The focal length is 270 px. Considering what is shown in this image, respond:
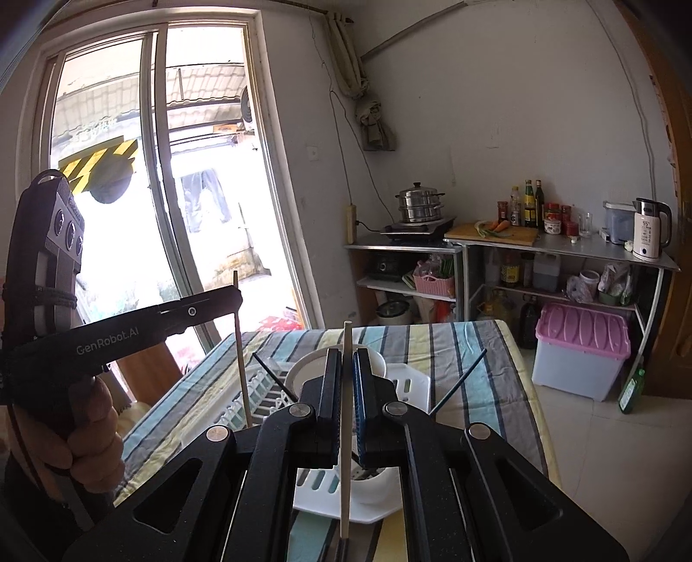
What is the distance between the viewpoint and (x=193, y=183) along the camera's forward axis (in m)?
2.452

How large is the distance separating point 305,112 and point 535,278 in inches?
62.83

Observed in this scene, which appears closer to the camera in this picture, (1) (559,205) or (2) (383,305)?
(1) (559,205)

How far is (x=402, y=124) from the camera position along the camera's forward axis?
1517 mm

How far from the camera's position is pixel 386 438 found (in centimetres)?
7.1

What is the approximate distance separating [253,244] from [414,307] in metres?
2.371

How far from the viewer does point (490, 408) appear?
33.5cm

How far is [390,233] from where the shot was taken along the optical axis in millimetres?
1414

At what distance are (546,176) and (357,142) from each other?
1.198 metres

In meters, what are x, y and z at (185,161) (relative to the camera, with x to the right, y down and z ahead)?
(-1.822, -1.485, 2.415)

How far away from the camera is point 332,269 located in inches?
64.10

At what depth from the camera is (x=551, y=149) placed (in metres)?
0.948

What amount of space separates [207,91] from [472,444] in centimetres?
329.8

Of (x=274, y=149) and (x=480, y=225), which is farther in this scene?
(x=274, y=149)

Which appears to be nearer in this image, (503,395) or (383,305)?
(503,395)

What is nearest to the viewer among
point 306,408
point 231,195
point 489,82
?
point 306,408

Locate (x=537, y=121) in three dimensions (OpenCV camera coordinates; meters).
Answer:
(1.051, -0.914, 0.931)

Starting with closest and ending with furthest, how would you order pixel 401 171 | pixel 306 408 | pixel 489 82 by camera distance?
pixel 306 408 → pixel 489 82 → pixel 401 171

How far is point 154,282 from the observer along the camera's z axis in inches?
42.16

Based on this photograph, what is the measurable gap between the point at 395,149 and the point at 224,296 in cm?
182.1

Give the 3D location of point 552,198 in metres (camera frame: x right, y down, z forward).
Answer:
(1.138, -0.501, 1.053)

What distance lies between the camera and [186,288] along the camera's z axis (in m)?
1.155

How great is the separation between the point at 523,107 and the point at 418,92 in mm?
692
